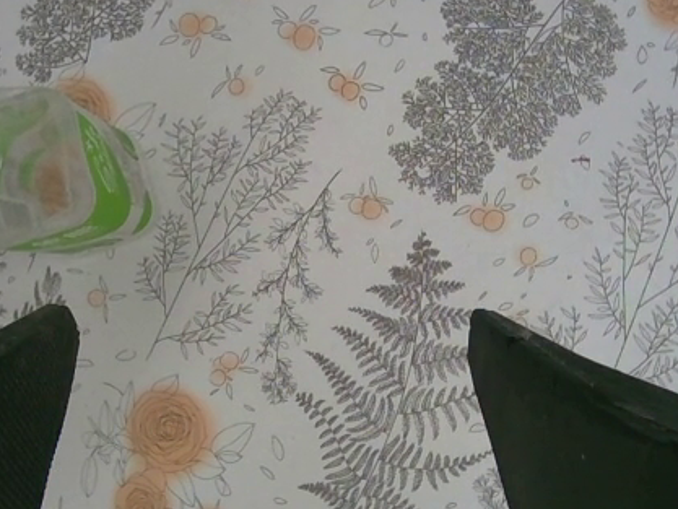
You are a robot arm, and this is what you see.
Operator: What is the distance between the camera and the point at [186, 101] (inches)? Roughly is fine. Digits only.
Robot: 13
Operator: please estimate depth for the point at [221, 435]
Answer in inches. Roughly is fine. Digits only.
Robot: 13
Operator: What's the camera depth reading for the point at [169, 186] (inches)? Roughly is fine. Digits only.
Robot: 13
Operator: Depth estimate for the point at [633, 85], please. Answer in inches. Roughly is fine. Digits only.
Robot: 13
